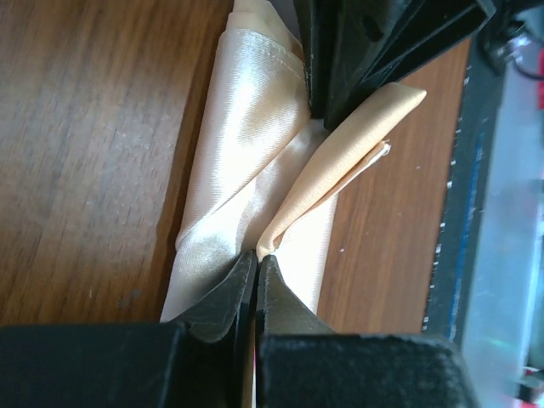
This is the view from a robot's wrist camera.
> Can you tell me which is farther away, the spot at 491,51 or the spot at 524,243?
The spot at 524,243
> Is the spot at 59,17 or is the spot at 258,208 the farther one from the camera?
The spot at 258,208
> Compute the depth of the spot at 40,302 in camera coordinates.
Approx. 10.0 centimeters
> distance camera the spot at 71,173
Approx. 10.3 centimeters
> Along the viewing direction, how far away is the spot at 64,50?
Approx. 10.0 centimeters
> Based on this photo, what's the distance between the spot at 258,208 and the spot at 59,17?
Approx. 9.5 centimeters
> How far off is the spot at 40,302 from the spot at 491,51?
Approx. 47.3 centimeters
